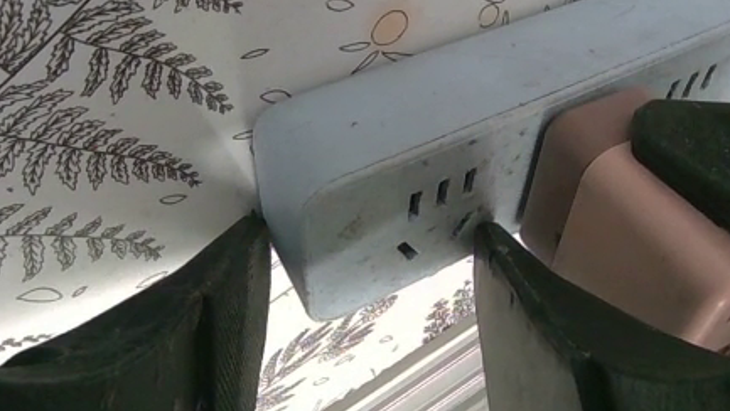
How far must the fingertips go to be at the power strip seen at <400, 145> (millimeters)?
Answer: 36
